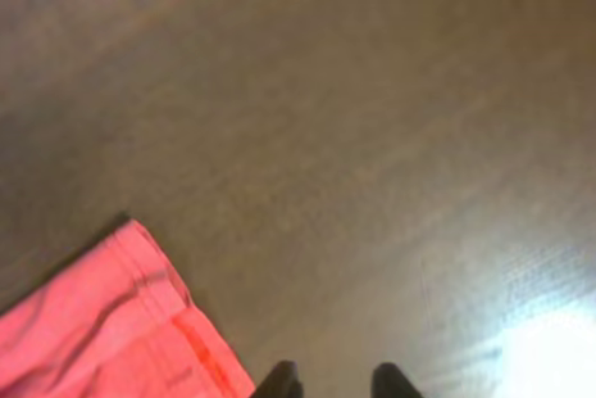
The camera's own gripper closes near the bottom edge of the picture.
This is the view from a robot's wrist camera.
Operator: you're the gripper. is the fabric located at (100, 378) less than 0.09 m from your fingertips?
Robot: no
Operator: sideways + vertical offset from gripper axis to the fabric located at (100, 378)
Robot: left 0.134 m, down 0.103 m
